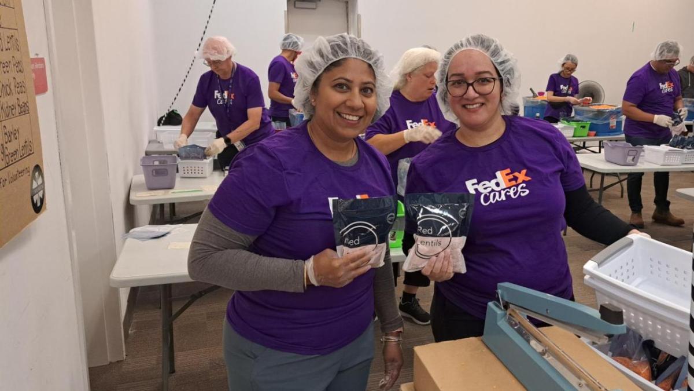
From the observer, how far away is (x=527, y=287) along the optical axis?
51.0 inches

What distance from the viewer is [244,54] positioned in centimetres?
650

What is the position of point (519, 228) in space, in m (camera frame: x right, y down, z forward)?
(0.47, 0.09, 1.30)

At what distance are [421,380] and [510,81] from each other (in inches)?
36.1

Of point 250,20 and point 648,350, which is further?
point 250,20

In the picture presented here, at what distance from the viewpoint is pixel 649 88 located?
4.30 meters

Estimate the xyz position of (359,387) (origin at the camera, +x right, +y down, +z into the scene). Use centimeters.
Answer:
(3, 53, 132)

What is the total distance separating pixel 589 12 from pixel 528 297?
27.6 feet

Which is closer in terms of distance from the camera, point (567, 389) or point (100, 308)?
point (567, 389)

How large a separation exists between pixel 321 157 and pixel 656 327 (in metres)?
0.86

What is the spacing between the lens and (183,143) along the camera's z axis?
3.62 metres

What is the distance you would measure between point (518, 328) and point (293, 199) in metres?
0.56

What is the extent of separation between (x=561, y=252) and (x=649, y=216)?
14.9 ft

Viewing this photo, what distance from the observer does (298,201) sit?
108cm

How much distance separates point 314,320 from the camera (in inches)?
45.3

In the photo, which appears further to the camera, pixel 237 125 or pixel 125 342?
pixel 237 125

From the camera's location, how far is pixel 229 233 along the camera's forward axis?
107 centimetres

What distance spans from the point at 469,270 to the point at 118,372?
200 centimetres

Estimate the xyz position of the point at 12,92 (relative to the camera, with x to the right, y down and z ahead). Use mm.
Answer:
(-710, -218, 1002)

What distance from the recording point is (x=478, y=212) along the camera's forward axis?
4.18ft

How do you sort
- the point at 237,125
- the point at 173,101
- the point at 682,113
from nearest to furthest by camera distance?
the point at 237,125
the point at 682,113
the point at 173,101

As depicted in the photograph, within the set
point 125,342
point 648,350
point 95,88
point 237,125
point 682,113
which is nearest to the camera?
point 648,350

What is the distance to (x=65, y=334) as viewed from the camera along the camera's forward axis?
142 cm
